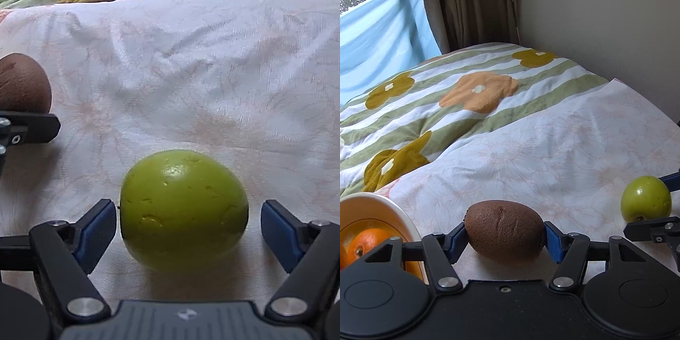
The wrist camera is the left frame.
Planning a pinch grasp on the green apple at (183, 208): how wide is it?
about 48mm

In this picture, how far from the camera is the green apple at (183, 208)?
about 116mm

